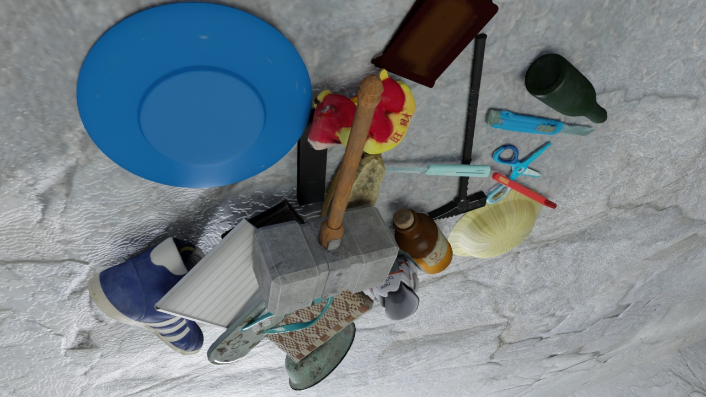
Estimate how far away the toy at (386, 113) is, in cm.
55.8
